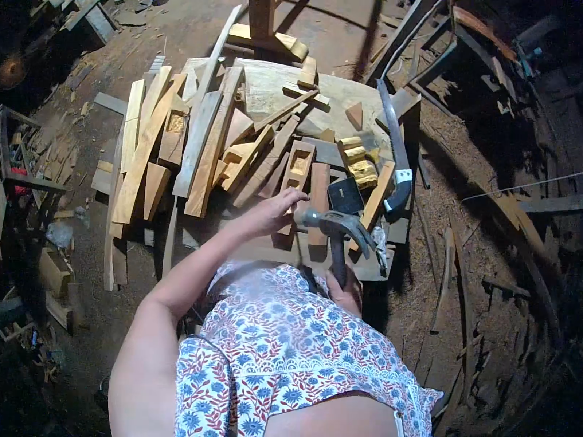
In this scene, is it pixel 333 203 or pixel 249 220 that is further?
pixel 333 203

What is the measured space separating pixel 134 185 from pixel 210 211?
0.217m

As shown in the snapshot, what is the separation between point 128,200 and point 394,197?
0.721m

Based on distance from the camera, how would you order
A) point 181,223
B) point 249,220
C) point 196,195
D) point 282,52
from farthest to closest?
point 282,52, point 181,223, point 196,195, point 249,220

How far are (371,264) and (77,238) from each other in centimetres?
181.9

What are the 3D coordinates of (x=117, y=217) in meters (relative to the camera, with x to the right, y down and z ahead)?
(-0.401, -0.003, 0.404)

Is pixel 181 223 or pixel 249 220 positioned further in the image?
pixel 181 223

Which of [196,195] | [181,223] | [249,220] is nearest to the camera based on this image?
[249,220]

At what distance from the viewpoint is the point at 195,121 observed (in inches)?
20.82

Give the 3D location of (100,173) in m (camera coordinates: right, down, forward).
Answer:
(-1.261, -0.303, 1.064)

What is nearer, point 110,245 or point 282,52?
point 110,245

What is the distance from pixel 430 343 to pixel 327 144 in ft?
5.068

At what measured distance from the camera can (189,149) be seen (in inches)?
20.20

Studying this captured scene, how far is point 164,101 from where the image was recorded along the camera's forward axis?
0.555 metres

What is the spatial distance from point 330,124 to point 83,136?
6.118 feet

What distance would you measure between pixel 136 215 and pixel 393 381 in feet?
2.383

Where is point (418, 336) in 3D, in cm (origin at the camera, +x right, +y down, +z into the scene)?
(91.1, 83.0, 124.1)

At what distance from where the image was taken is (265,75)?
651 mm

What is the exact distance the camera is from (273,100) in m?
0.665

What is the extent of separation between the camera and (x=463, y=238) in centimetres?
136.9

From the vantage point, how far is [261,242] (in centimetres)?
60.1

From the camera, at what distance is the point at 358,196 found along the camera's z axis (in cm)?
62.7

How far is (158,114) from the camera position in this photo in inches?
20.98
